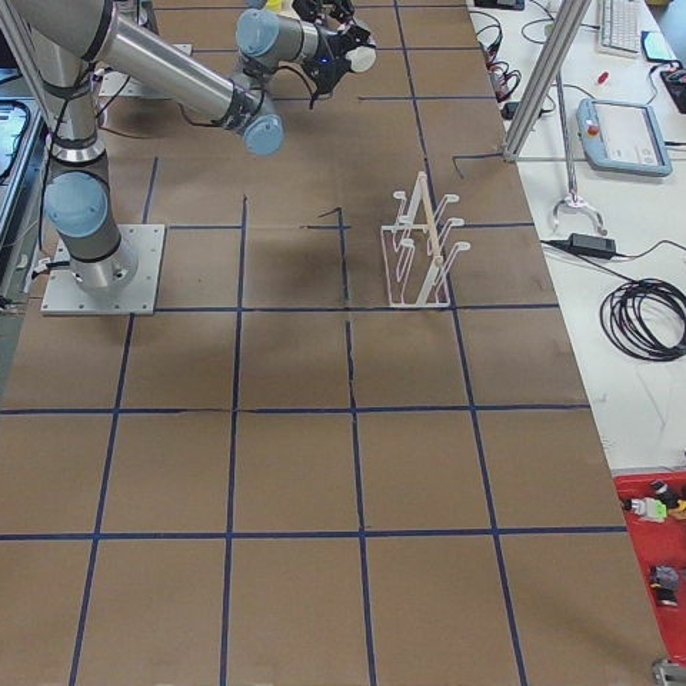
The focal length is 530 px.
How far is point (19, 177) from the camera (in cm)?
230.0
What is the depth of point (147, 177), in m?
1.386
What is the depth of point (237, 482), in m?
0.990
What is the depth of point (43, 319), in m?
1.169
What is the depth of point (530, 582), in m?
0.901
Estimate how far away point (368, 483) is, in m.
0.988
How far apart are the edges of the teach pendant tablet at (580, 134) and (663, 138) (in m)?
0.235
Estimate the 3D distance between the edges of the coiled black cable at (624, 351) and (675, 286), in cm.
22.4
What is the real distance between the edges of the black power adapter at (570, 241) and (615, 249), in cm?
11.4
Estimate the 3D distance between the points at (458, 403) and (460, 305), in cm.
24.0
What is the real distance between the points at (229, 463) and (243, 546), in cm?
15.2
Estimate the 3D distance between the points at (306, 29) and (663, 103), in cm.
128.6
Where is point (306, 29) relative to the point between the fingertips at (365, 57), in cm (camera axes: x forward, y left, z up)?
-16.6, 13.5, -3.3
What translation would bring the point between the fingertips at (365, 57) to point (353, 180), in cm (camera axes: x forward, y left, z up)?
21.2, -0.1, -20.9
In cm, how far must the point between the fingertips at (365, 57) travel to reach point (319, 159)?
30.1
